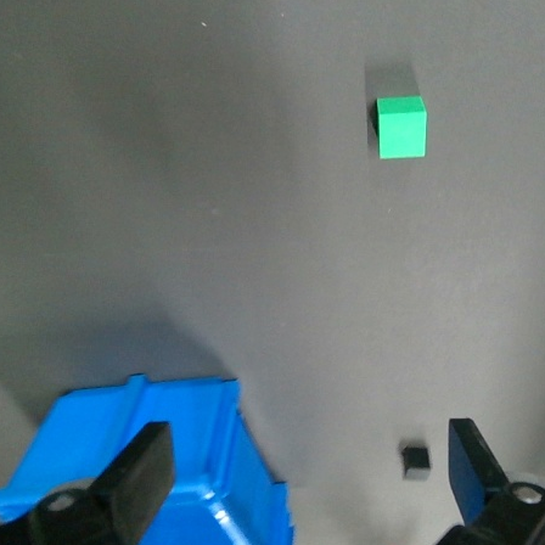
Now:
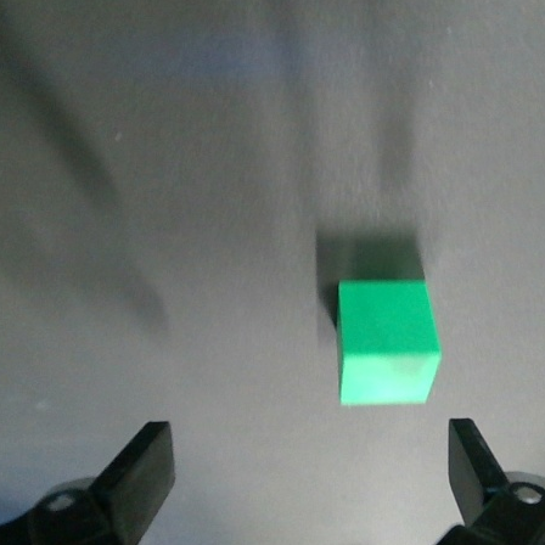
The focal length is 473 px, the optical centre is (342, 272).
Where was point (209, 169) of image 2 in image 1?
[316, 30]
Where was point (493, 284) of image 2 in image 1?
[458, 97]
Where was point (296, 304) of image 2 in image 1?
[355, 117]
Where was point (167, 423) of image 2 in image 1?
on the gripper
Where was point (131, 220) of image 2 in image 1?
[280, 62]
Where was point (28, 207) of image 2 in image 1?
[236, 57]
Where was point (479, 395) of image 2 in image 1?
[469, 199]
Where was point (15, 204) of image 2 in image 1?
[231, 56]
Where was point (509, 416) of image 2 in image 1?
[493, 222]
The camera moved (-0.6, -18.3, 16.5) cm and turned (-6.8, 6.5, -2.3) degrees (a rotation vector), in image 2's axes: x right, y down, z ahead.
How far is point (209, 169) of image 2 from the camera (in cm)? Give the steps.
Match in image 1: (316, 30)
Lens distortion: small
Without the rotation = (316, 30) rotated by (6.8, -6.5, 2.3) degrees = (269, -51)
Shift in y = -51 − 169 = -220 px
Pixels from centre = -51 − 272 = -323 px
Depth = (focal length × move down − pixels from centre × move ahead) ÷ shift = (473 × (-18.3) − (-323) × 16.5) ÷ (-220) = (-8655.9 − (-5329.5)) ÷ (-220) = -3326.4 ÷ (-220) = 15.1 cm
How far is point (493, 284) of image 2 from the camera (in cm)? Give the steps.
Match in image 1: (458, 97)
Lens distortion: small
Without the rotation = (458, 97) rotated by (6.8, -6.5, 2.3) degrees = (415, 39)
Shift in y = 39 − 284 = -245 px
Pixels from centre = 39 − 272 = -233 px
Depth = (focal length × move down − pixels from centre × move ahead) ÷ shift = (473 × (-18.3) − (-233) × 16.5) ÷ (-245) = (-8655.9 − (-3844.5)) ÷ (-245) = -4811.4 ÷ (-245) = 19.6 cm
